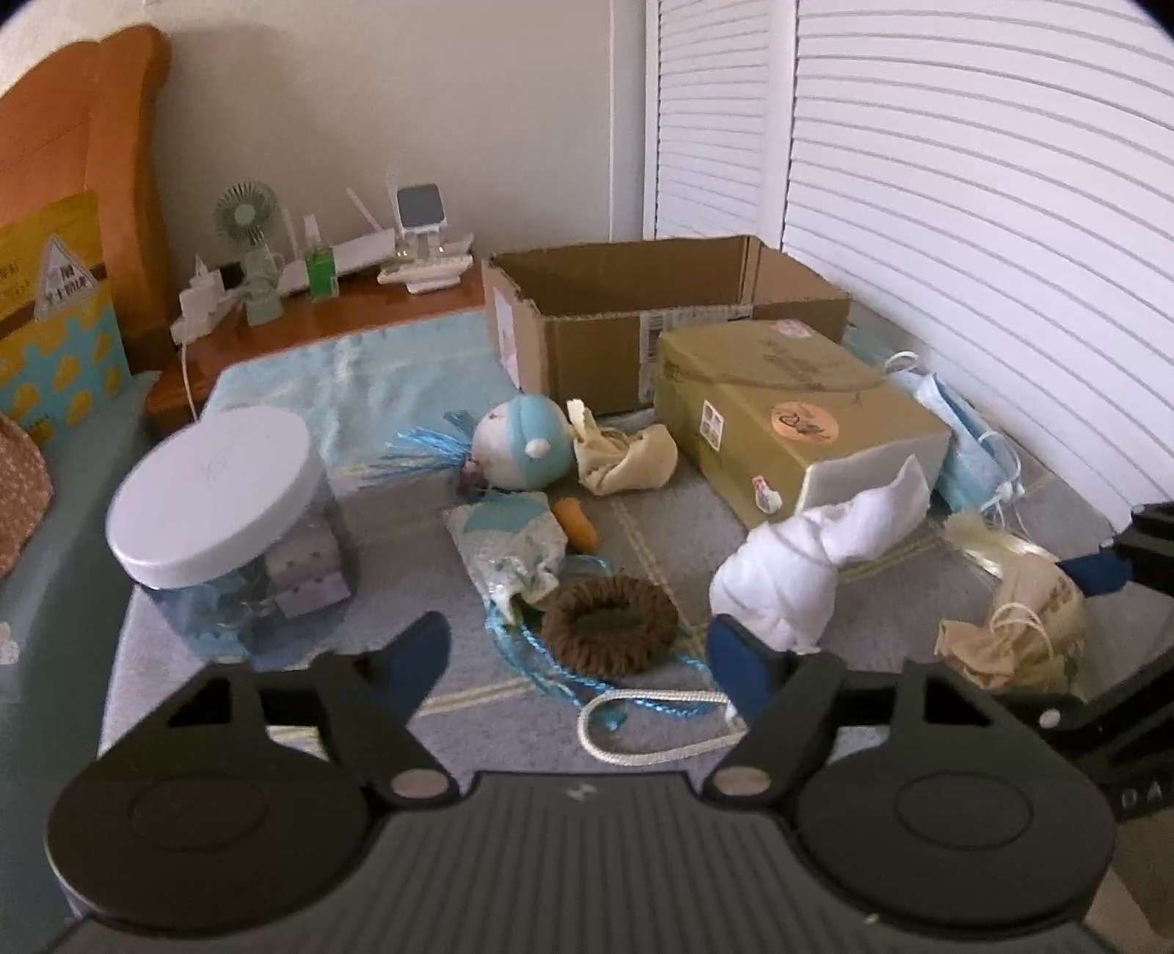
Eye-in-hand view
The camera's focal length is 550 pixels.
Answer with the object that is smaller in real life, the brown scrunchie at pixel column 593, row 643 or the white-lidded jar at pixel column 230, row 528. Answer: brown scrunchie
Against the tan box at pixel column 577, row 319, is the white-lidded jar at pixel column 230, row 528 nearer to or farther from the camera? Reply closer or farther. Answer: closer
Measured from the camera, is the brown scrunchie at pixel column 593, row 643 closer or farther than the tan box at pixel column 577, row 319? Answer: closer
If the robot picked up the tan box at pixel column 577, row 319, which way would it have to carry it in the image to reach the brown scrunchie at pixel column 593, row 643, down or up? Answer: down
